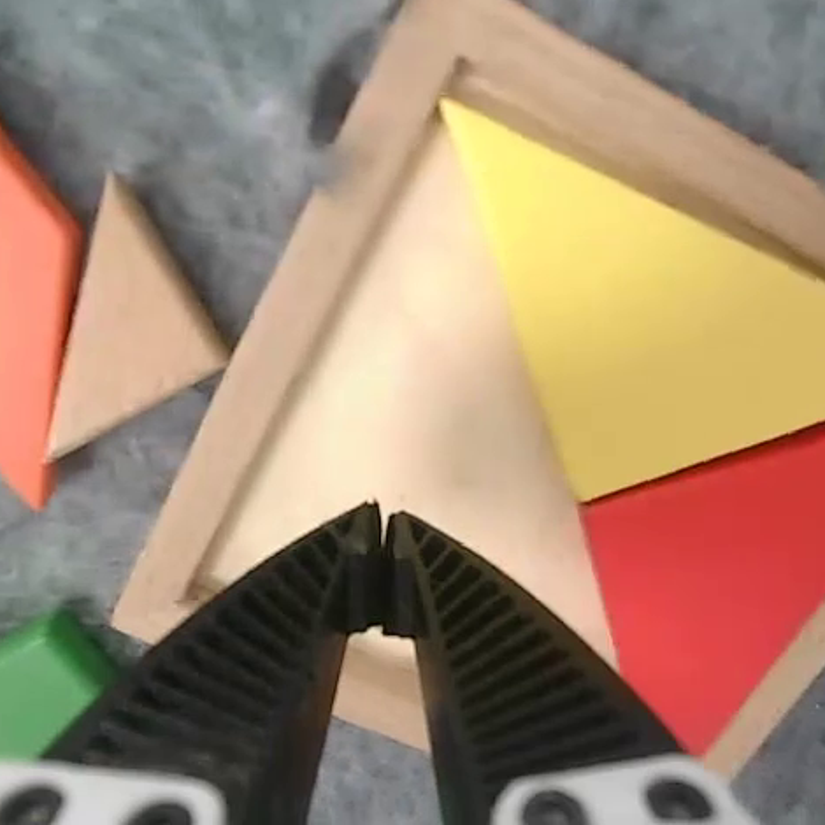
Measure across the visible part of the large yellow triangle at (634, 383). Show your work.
Physical size ~ 5.1 cm
Edges: (580, 497), (711, 227)
Apparent size = sqrt((711 - 580)**2 + (497 - 227)**2) = 300 px
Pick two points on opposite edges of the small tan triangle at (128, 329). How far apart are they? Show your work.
Physical size ~ 2.6 cm
Edges: (72, 316), (229, 353)
Apparent size = sqrt((229 - 72)**2 + (353 - 316)**2) = 161 px
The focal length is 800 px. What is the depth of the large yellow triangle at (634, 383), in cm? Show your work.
Depth = focal length * physical size / apparent size = 800 * 5.1 / 300 = 13.6 cm
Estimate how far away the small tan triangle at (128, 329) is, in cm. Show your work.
Depth = focal length * physical size / apparent size = 800 * 2.6 / 161 = 12.9 cm
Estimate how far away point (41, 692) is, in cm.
15.2
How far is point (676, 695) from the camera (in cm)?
15.5
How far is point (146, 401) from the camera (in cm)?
13.5
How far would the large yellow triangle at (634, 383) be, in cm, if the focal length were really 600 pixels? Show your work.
Depth = focal length * physical size / apparent size = 600 * 5.1 / 300 = 10.2 cm
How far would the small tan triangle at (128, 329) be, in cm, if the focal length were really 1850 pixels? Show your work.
Depth = focal length * physical size / apparent size = 1850 * 2.6 / 161 = 29.9 cm
